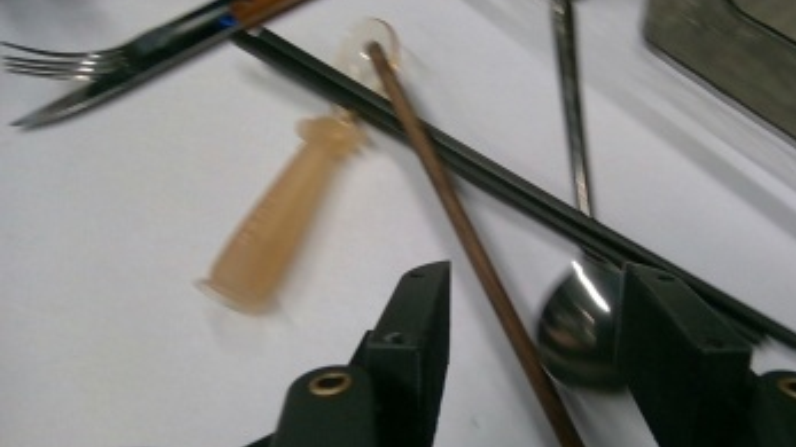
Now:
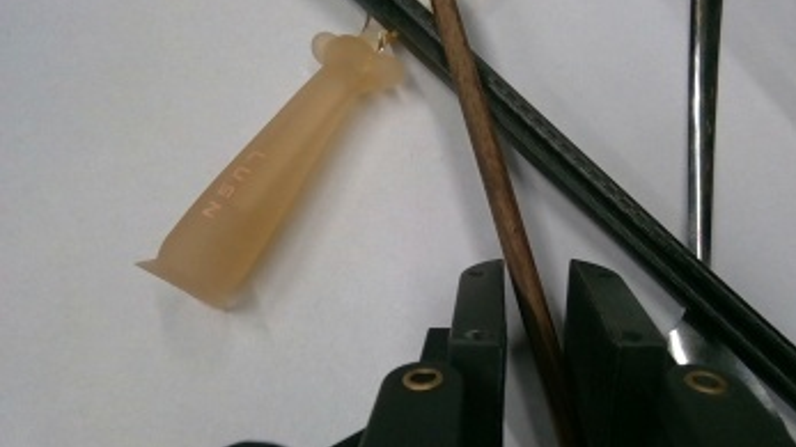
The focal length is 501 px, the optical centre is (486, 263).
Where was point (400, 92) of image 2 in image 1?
[365, 150]
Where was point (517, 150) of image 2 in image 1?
[457, 174]
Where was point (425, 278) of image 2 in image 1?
[400, 265]
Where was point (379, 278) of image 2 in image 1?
[367, 271]
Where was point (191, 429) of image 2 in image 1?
[245, 396]
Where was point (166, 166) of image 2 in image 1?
[200, 227]
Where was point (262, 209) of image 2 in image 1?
[278, 236]
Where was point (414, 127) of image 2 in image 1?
[377, 170]
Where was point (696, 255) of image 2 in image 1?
[585, 214]
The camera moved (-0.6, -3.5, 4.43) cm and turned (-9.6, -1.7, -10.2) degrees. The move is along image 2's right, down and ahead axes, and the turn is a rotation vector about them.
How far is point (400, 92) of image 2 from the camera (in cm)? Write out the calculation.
Same point in image 1: (365, 150)
Lens distortion: small
Corrected for the turn = (365, 150) rotated by (9.6, 1.7, 10.2) degrees = (405, 39)
Parallax in y = 39 - 92 = -53 px
Pixels from centre = 39 - 263 = -224 px
Depth = (focal length * move down - pixels from centre * move ahead) / parallax = (501 * (-3.5) - (-224) * 4.43) / (-53) = (-1753.5 - (-992.32)) / (-53) = -761.18 / (-53) = 14.4 cm
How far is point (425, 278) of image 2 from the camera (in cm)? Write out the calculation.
Same point in image 1: (400, 265)
Lens distortion: small
Corrected for the turn = (400, 265) rotated by (9.6, 1.7, 10.2) degrees = (422, 167)
Parallax in y = 167 - 278 = -111 px
Pixels from centre = 167 - 263 = -96 px
Depth = (focal length * move down - pixels from centre * move ahead) / parallax = (501 * (-3.5) - (-96) * 4.43) / (-111) = (-1753.5 - (-425.28)) / (-111) = -1328.22 / (-111) = 12.0 cm
